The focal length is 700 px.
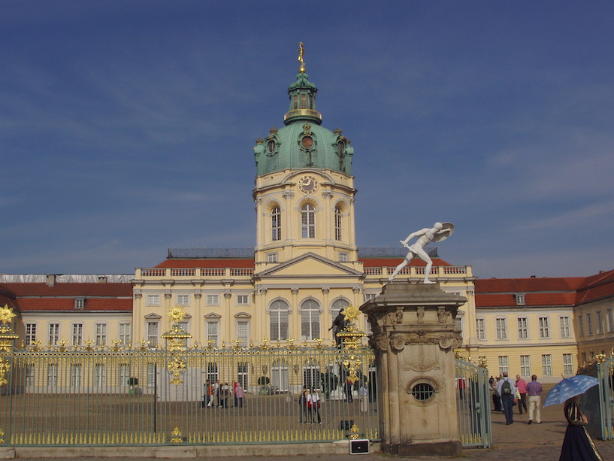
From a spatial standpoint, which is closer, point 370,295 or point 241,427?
point 241,427

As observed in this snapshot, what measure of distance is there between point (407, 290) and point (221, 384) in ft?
23.0

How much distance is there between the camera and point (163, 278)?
5877 cm

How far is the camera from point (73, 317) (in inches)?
2462

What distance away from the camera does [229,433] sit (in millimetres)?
18625

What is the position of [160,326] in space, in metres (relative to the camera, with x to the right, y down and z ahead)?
(-12.19, 7.94, 58.69)

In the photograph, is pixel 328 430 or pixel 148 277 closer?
pixel 328 430

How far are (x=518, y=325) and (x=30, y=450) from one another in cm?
5323

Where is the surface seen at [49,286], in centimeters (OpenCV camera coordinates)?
(-2403, 520, 6616)

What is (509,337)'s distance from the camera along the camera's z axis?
6311 centimetres

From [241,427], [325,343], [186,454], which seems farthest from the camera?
[325,343]

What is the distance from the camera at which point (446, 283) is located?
60371 mm

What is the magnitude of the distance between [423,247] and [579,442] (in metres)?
6.85

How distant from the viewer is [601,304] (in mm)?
58422

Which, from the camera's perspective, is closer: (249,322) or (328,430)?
(328,430)

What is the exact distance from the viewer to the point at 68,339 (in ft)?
202

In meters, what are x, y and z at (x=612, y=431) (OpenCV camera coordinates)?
(8.18, 5.38, 18.68)

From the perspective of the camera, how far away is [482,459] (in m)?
16.1

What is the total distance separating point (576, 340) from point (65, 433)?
54.7 m

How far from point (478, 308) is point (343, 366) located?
47196 mm

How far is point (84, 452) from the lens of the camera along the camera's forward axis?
16.9 meters

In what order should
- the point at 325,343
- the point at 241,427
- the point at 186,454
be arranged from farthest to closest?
1. the point at 325,343
2. the point at 241,427
3. the point at 186,454

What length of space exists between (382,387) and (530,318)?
165 feet
